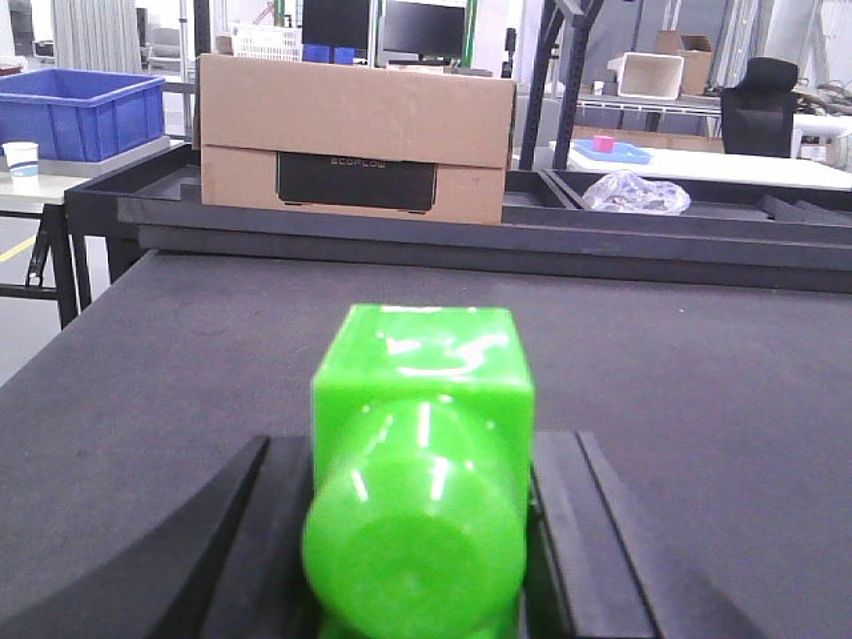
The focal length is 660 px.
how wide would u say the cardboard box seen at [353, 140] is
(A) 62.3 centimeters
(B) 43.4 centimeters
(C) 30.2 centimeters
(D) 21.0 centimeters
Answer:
D
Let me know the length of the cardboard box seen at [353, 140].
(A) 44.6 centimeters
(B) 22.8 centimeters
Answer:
A
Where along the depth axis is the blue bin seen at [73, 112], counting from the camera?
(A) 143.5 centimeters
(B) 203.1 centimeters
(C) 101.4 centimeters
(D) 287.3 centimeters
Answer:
A
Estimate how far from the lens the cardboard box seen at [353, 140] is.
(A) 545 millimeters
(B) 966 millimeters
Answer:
B
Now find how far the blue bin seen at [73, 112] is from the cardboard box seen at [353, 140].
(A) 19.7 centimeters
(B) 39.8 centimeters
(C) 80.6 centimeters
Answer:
C
